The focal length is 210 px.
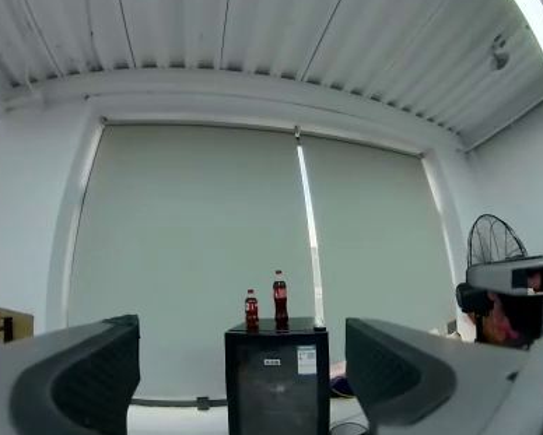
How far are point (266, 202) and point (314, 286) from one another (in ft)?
2.338

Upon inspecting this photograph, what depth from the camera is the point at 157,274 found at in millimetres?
1196

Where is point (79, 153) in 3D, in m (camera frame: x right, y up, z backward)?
(-1.374, 0.481, -1.130)

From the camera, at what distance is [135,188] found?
1325 mm

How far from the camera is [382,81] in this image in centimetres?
178.4

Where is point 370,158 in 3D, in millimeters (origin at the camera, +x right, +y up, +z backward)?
(1040, 615, -2097)

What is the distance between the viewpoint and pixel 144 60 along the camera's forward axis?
50.87 inches

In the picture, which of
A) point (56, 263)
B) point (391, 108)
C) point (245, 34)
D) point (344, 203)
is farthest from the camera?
point (391, 108)

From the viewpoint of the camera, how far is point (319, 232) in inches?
64.07

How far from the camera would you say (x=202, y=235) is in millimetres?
1362

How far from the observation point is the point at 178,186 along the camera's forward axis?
56.04 inches

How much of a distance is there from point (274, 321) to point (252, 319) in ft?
0.390

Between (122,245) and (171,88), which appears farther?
(171,88)

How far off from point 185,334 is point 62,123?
1844 mm

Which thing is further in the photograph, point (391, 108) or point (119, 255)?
point (391, 108)

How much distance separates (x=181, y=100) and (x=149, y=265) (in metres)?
1.301

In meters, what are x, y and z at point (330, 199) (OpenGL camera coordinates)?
(0.504, 0.155, -1.764)

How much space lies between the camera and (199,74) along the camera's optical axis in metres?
1.470

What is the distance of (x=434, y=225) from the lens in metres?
2.103

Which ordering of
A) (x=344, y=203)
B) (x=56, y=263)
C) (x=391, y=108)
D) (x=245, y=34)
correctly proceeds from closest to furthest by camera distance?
1. (x=56, y=263)
2. (x=245, y=34)
3. (x=344, y=203)
4. (x=391, y=108)

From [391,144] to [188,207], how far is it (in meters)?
2.255

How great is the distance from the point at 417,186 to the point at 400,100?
99.0 cm

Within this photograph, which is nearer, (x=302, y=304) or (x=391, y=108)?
(x=302, y=304)
